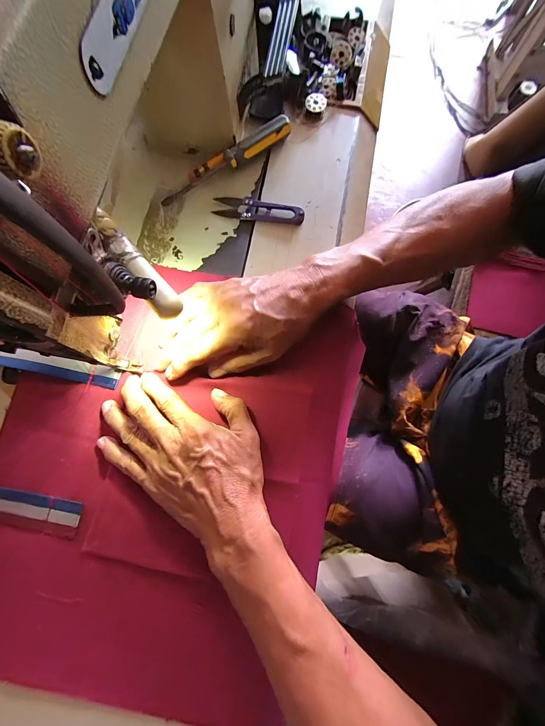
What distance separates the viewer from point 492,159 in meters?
1.23

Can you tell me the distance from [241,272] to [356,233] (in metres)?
0.14

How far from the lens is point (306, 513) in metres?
0.28

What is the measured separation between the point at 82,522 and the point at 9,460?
90 millimetres

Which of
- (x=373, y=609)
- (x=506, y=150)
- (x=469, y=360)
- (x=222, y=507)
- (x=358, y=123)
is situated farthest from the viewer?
(x=506, y=150)

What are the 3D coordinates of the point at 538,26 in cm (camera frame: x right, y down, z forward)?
(101.9, -129.0, 109.5)

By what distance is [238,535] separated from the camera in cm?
20.5

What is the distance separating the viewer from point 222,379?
0.27 metres

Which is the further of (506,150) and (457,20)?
(457,20)

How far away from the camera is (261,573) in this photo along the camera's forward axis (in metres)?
0.20

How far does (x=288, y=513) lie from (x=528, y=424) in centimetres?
23.6

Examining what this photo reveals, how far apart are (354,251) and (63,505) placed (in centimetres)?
34.5

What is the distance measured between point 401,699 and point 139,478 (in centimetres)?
23.9

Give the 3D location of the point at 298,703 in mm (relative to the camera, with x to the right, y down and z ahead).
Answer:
(15, 203, 171)

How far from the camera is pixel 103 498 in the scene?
9.95 inches

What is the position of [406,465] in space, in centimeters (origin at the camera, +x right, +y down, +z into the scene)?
(18.5, 14.2, 39.6)

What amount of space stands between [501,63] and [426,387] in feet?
6.20

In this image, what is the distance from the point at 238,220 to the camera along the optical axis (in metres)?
0.32

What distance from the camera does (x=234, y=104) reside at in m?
0.31

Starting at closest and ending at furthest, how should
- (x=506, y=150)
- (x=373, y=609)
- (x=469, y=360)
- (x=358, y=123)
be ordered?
(x=358, y=123) < (x=469, y=360) < (x=373, y=609) < (x=506, y=150)

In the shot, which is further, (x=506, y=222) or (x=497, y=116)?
(x=497, y=116)

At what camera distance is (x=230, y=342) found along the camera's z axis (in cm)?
23.7
